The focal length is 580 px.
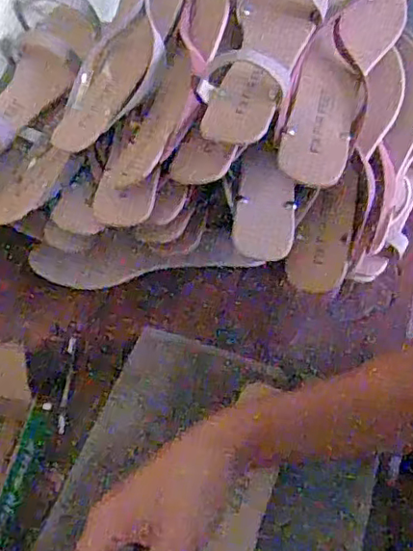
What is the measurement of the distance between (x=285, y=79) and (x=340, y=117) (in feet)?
0.218

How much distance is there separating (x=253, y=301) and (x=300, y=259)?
55 millimetres

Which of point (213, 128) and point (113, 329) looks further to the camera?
point (113, 329)

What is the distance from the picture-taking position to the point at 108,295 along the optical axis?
549 mm

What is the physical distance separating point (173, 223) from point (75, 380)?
15.8cm

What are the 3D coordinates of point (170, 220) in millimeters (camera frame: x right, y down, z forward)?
(-30, -47, 490)

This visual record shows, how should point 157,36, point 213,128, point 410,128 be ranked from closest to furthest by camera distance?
point 213,128 → point 157,36 → point 410,128

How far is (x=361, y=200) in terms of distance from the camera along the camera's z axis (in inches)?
19.65

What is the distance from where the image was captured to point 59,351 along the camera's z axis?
21.04 inches

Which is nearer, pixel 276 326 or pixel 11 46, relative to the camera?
pixel 276 326

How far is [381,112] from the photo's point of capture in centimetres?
50.6

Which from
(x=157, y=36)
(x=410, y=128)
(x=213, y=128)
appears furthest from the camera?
(x=410, y=128)

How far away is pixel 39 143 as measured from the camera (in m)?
0.527

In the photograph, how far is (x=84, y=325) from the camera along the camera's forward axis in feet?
1.785

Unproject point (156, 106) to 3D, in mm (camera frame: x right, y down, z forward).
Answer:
(-43, -144, 490)

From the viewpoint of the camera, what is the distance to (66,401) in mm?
506

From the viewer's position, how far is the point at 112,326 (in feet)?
1.754

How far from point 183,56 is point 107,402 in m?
0.296

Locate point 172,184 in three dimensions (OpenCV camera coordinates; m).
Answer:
(-0.028, -0.075, 0.480)

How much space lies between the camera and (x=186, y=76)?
47.9cm

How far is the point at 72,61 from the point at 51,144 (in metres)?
0.088

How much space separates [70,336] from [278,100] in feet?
0.910

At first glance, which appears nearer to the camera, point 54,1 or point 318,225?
point 318,225
